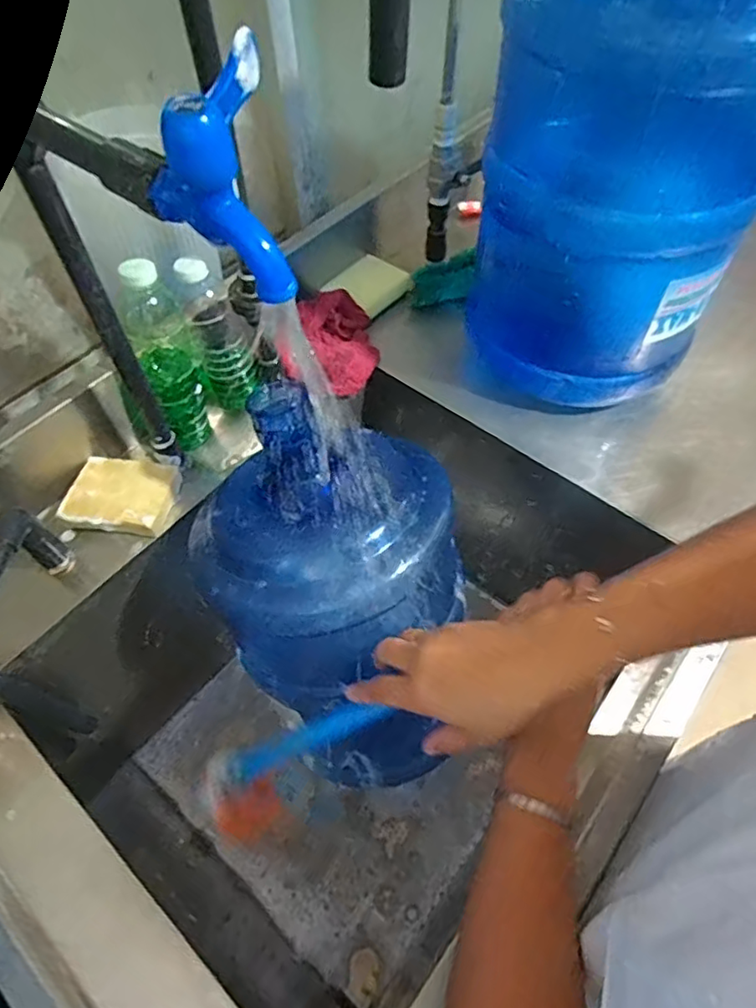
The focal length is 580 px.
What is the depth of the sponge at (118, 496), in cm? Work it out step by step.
Opposite edges: (67, 490), (176, 501)
Actual size ≈ 11.2 cm
Apparent size = √((176 - 67)² + (501 - 490)²) = 110 px
Distance = focal length × actual size / apparent size = 580 × 11.2 / 110 = 59.1 cm
